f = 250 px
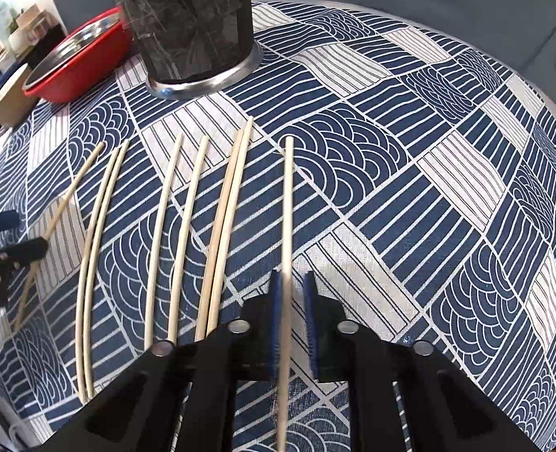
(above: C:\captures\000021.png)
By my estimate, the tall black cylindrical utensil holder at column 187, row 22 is 11.8 centimetres from the camera.
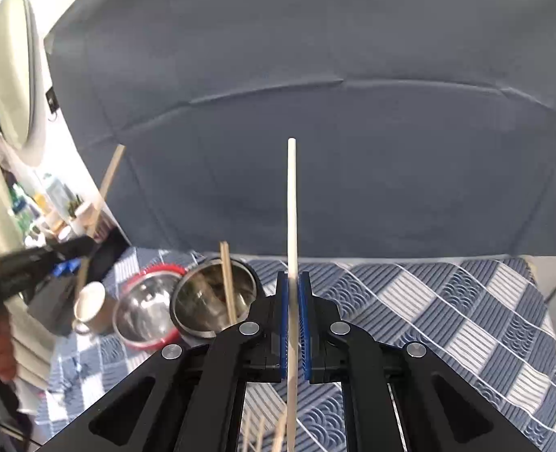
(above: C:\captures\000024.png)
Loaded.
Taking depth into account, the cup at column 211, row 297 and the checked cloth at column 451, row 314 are 36.5 centimetres apart.
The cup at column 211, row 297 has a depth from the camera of 29.3 centimetres.
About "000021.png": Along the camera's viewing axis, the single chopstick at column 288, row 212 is 14.1 centimetres out.
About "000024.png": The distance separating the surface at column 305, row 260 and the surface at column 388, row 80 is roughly 34.0 centimetres.
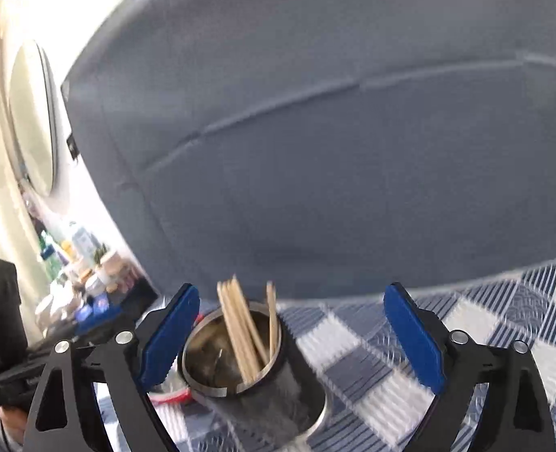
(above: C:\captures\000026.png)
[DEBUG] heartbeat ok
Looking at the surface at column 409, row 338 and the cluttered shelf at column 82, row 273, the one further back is the cluttered shelf at column 82, row 273.
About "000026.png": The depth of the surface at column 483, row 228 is 24.4 centimetres.
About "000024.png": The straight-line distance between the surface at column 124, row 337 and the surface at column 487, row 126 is 62.8 centimetres.
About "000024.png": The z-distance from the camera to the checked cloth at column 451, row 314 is 31.4 centimetres.
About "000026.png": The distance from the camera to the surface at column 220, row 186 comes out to 34.0 centimetres.
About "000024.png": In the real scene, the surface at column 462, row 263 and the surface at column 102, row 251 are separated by 81.8 centimetres, point to point.
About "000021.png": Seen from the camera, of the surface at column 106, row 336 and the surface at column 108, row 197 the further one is the surface at column 108, row 197.
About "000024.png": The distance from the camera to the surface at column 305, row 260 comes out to 46.7 centimetres.
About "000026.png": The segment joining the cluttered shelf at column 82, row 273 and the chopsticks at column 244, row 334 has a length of 72.5 centimetres.
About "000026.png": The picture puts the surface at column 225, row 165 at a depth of 31.8 centimetres.
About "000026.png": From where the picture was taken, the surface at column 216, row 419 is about 26.5 centimetres away.
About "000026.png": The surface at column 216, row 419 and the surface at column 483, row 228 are 44.7 centimetres apart.
